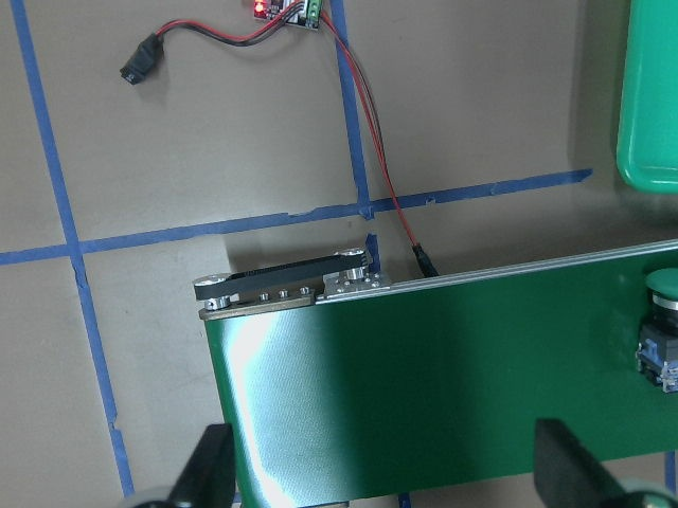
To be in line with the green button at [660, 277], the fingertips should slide 20.1 centimetres right.
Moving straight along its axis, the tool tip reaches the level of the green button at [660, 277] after 17.5 centimetres.
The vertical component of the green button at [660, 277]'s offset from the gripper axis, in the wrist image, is 2.3 centimetres up.
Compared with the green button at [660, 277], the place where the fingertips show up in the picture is lower.
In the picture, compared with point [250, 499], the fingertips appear higher.
